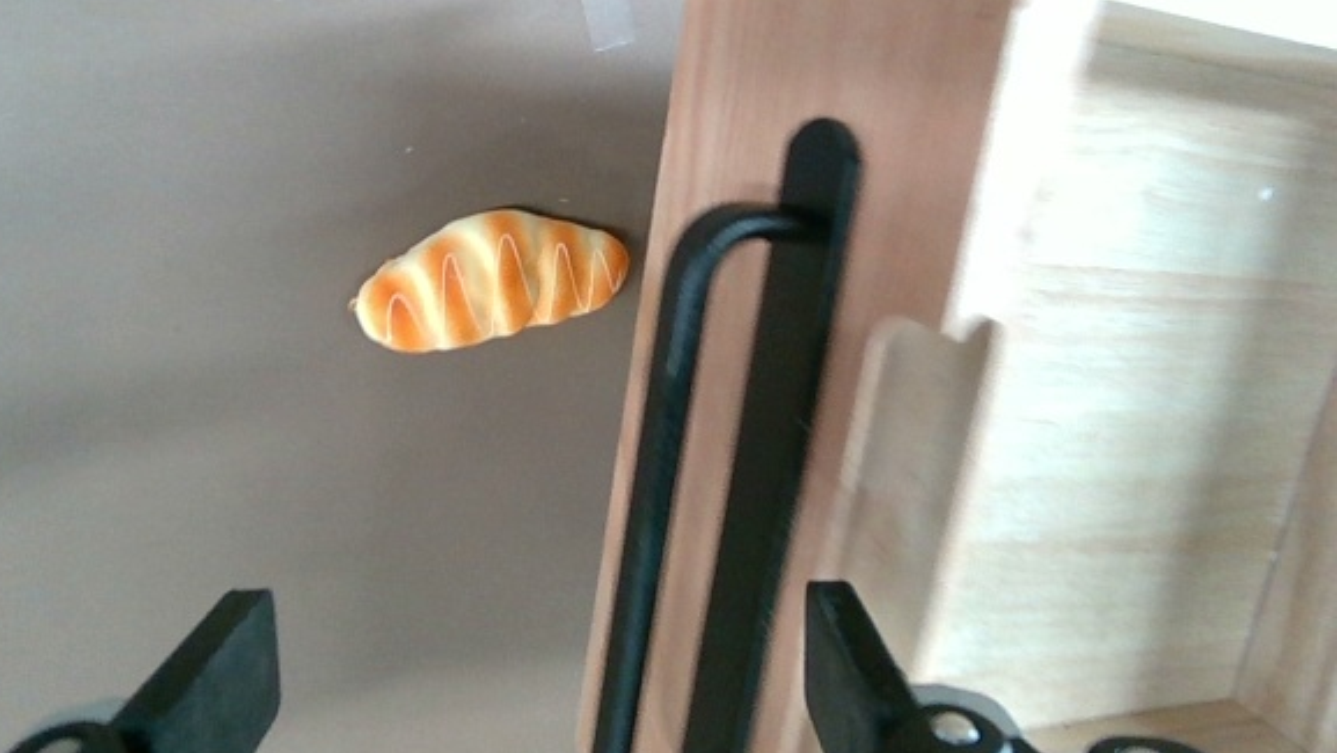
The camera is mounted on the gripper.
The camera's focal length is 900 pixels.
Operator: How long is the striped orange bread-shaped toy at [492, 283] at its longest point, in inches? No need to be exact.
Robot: 5 in.
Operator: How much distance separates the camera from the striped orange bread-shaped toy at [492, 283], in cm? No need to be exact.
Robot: 42 cm.
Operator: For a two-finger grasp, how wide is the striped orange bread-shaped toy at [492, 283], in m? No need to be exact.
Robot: 0.06 m.
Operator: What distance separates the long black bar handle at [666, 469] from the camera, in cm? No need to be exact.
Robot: 21 cm.
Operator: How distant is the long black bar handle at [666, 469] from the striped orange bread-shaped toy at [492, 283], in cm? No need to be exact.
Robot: 22 cm.
